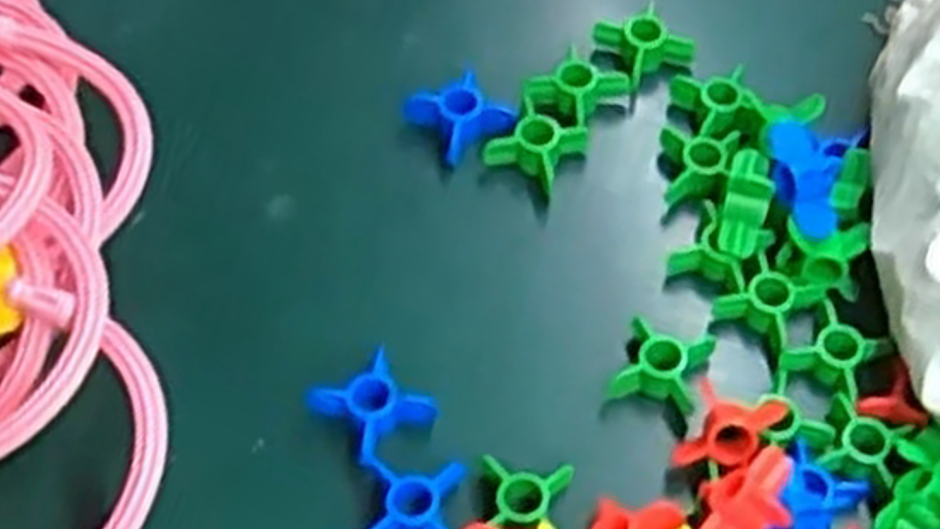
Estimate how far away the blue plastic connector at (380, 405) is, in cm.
61.2
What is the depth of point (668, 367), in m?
0.623
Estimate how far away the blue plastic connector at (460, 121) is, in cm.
69.1
